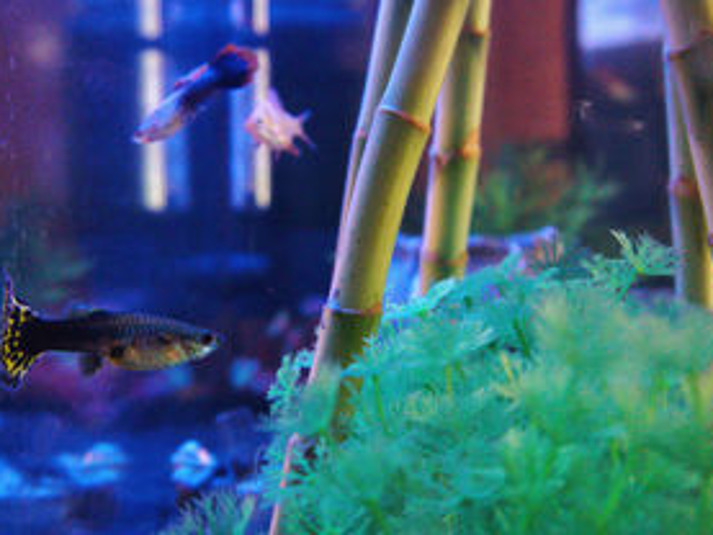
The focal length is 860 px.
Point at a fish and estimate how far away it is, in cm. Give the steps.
Position in the image: (96, 340)
Opposite edges: (1, 338), (220, 343)
Apparent size = √((220 - 1)² + (343 - 338)²) = 219 px
Real size ≈ 3.9 cm
Distance from the camera = focal length · real size / apparent size = 860 · 3.9 / 219 = 15.3 cm
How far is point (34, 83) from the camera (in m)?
0.190
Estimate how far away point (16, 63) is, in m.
0.187
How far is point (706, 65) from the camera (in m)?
0.123
